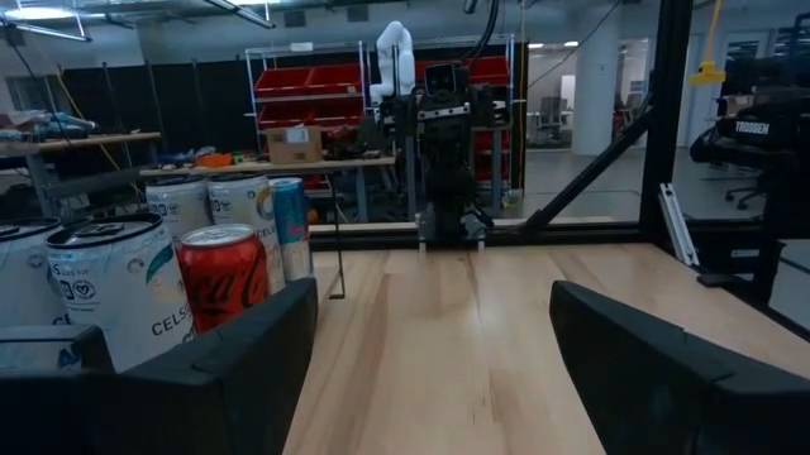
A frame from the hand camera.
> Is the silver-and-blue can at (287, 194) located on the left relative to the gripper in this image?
yes
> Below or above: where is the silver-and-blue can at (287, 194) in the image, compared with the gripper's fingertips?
above
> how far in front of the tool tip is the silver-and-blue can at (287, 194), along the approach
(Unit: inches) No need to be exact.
14 in
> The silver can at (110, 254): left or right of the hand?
left
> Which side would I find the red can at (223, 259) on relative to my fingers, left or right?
left
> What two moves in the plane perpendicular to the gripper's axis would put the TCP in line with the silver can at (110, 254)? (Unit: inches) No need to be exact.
6 in left, then 1 in down
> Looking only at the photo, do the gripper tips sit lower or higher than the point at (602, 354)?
higher
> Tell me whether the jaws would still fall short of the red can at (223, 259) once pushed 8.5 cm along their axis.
yes
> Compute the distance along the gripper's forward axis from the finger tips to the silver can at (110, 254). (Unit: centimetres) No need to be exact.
9 cm
